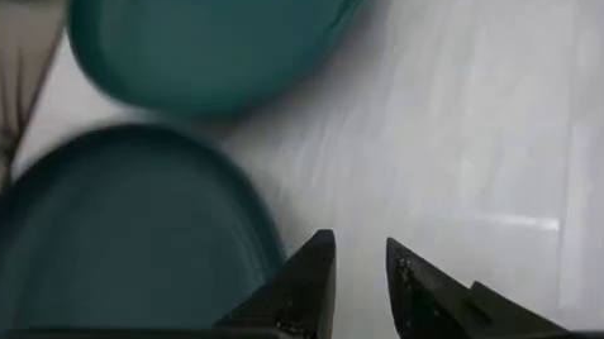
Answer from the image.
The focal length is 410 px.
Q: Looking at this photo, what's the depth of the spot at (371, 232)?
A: 0.189m.
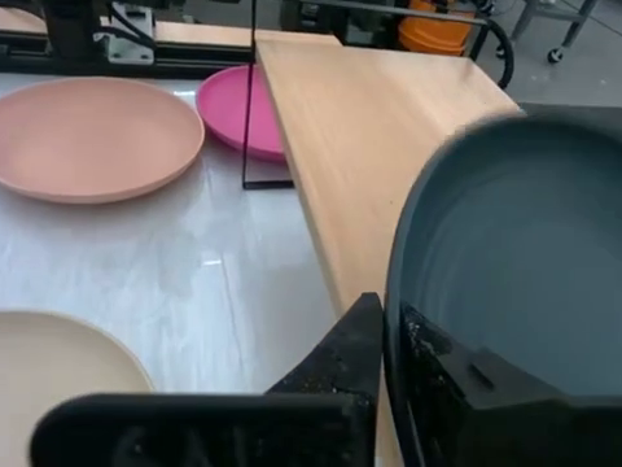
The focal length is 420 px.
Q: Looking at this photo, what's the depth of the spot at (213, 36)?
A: 0.616m.
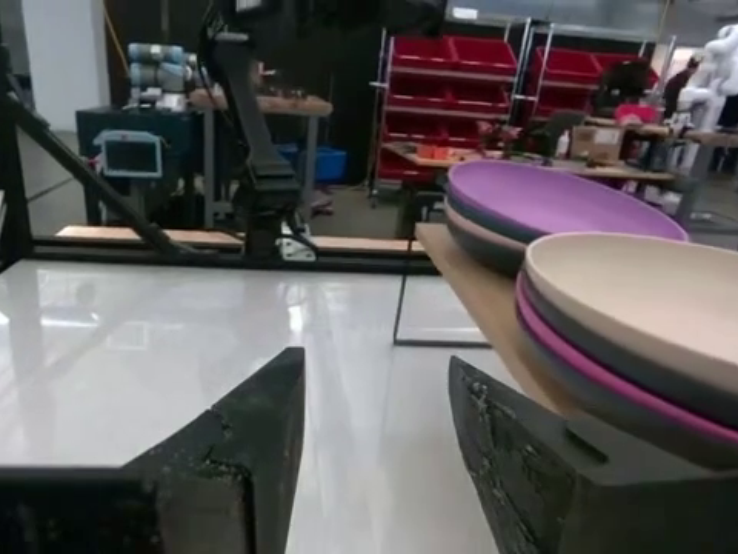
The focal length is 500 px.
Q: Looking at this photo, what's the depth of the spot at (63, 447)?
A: 0.359m.
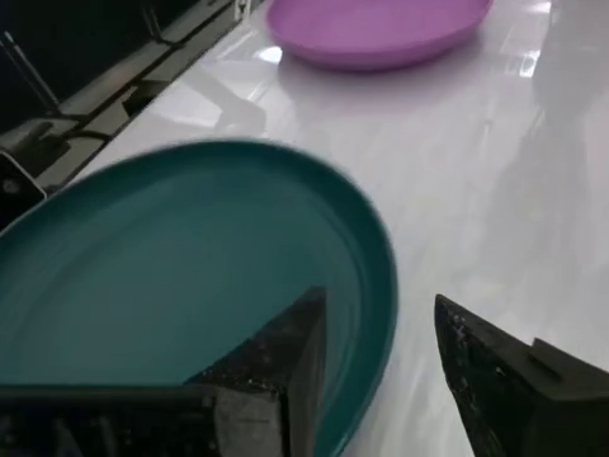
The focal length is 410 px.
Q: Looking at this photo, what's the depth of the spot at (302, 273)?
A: 0.209m.
